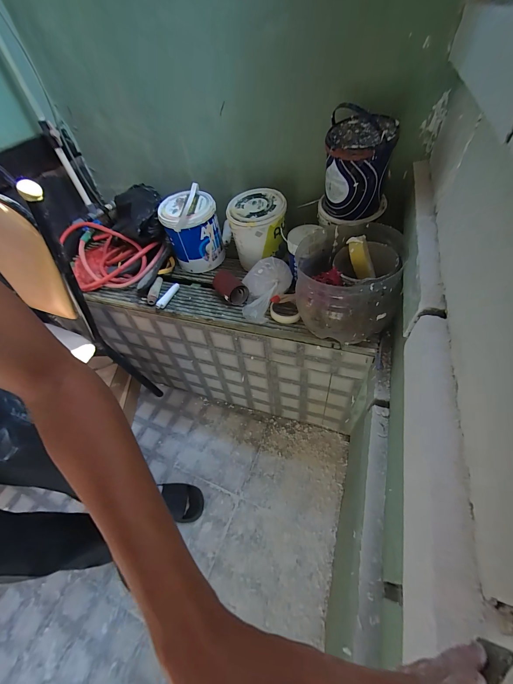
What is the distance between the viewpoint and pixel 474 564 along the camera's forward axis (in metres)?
0.218

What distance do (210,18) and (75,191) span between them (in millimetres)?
701

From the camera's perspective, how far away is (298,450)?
40.68 inches

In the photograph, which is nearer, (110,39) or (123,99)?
(110,39)

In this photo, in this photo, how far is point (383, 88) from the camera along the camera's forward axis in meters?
0.621

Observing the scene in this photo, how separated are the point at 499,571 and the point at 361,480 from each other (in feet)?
2.585

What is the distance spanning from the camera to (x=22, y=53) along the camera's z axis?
0.742 metres

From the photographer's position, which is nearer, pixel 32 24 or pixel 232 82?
pixel 232 82

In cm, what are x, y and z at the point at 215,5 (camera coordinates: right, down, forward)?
(-7.3, -59.6, 48.6)

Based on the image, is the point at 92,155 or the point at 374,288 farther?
the point at 92,155

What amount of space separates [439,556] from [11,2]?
1428mm

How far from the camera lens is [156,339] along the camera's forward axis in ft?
3.146

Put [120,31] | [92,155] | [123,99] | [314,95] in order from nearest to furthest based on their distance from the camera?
[314,95] < [120,31] < [123,99] < [92,155]

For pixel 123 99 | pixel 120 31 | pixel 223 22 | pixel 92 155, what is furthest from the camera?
pixel 92 155

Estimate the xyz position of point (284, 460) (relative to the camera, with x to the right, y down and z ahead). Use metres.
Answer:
(0.104, 0.437, 1.014)

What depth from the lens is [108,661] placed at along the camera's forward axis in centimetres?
74.3

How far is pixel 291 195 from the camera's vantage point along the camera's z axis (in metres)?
0.844

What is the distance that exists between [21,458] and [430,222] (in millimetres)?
850

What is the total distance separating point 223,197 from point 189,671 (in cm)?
101.5

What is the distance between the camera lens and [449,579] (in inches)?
8.68

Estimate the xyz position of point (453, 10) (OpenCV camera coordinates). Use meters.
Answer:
(0.344, -0.578, 0.478)

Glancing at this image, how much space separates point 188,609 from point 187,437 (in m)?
0.992

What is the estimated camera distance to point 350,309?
0.569 metres
